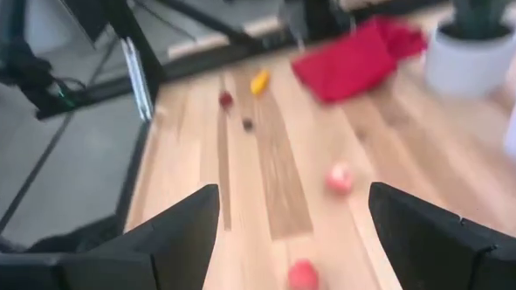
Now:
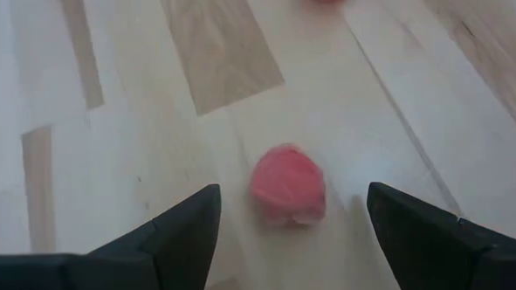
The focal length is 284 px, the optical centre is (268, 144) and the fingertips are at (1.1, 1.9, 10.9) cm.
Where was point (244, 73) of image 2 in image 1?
[295, 223]
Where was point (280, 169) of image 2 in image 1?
[300, 269]
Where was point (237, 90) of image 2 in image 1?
[291, 230]
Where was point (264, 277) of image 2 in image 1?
out of view
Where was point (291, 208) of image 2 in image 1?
[303, 287]
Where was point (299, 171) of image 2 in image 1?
[308, 271]
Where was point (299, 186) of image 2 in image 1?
[307, 278]
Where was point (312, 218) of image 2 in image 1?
out of view
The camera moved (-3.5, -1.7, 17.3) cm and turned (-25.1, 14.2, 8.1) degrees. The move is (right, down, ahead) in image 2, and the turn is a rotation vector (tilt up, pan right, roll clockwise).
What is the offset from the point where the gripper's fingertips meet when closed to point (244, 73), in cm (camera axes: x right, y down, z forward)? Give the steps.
In image 1: (295, 223)
Lens distortion: small
Corrected for the turn = (295, 223) rotated by (25.1, -14.2, -8.1) degrees = (225, 97)
Shift in y = 97 - 73 = 24 px
Pixels from centre = 97 - 144 = -47 px
Depth = (focal length * move down - pixels from centre * move ahead) / shift = (284 * (-1.7) - (-47) * 17.3) / 24 = (-482.8 - (-813.1)) / 24 = 330.3 / 24 = 13.8 cm
Right of the camera = (x - centre x) * depth / focal length = (244 - 268) * 13.8 / 284 = -1.2 cm
Down from the camera = (y - centre y) * depth / focal length = (73 - 144) * 13.8 / 284 = -3.5 cm
Offset = (right, down, depth) - fingertips = (-1.2, -3.5, 13.8) - (1.1, 1.9, 10.9) = (-2.3, -5.4, 2.9) cm
Is that point where the fingertips would close? no
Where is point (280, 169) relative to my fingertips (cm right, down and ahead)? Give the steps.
In image 1: (300, 269)
Lens distortion: small
Corrected for the turn = (300, 269) rotated by (25.1, -14.2, -8.1) degrees = (236, 137)
Shift in x = 236 - 280 = -44 px
Pixels from centre = 236 - 268 = -32 px
Depth = (focal length * move right - pixels from centre * move ahead) / shift = (284 * (-3.5) - (-32) * 17.3) / (-44) = (-994 - (-553.6)) / (-44) = -440.4 / (-44) = 10.0 cm
Right of the camera = (x - centre x) * depth / focal length = (280 - 268) * 10.0 / 284 = 0.4 cm
Down from the camera = (y - centre y) * depth / focal length = (169 - 144) * 10.0 / 284 = 0.9 cm
Offset = (right, down, depth) - fingertips = (0.4, 0.9, 10.0) - (1.1, 1.9, 10.9) = (-0.7, -1.0, -0.9) cm
Is that point where the fingertips would close? maybe
